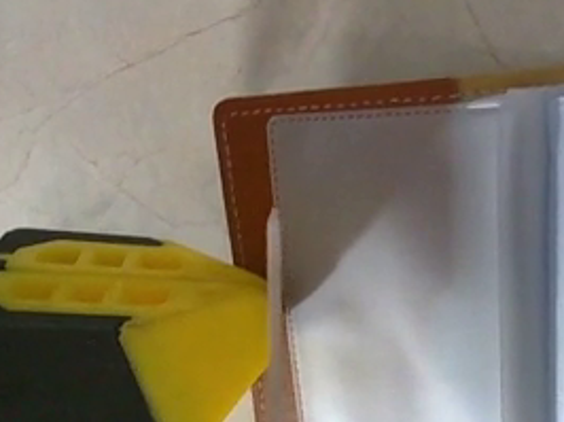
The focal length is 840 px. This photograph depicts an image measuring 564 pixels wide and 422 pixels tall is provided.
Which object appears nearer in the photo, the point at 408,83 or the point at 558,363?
the point at 558,363

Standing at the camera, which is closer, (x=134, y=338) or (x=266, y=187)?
(x=134, y=338)

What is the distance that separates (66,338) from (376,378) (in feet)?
0.237

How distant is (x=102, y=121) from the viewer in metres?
0.272

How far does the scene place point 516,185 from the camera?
15.9 centimetres

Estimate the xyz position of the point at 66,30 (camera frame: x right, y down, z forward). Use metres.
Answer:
(-0.071, -0.059, 0.278)

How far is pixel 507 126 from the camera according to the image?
0.159 meters

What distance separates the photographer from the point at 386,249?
183 mm

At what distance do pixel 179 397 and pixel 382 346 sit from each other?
49 mm

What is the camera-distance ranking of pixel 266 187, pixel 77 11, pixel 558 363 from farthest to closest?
pixel 77 11, pixel 266 187, pixel 558 363

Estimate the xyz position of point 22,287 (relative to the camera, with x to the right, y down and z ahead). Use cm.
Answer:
(-5.5, 1.6, 17.6)

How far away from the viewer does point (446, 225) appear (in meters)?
0.171

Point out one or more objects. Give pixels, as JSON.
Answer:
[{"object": "credit card", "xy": [276, 399]}]

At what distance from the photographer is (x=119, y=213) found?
273mm

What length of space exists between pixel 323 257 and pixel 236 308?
0.029 m

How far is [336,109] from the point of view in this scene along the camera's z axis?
0.187 meters

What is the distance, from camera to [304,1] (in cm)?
20.3

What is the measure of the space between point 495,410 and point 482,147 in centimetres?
5.4
